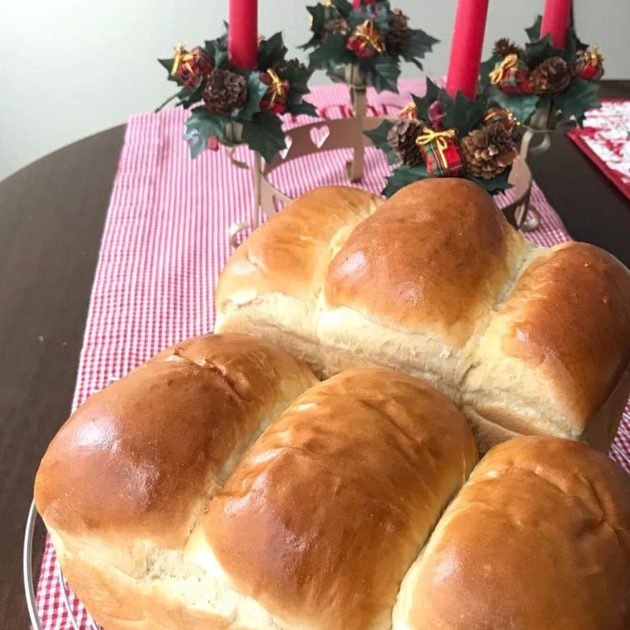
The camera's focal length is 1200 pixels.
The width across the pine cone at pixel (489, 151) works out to three centimetres.
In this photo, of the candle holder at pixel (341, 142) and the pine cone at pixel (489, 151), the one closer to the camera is the pine cone.
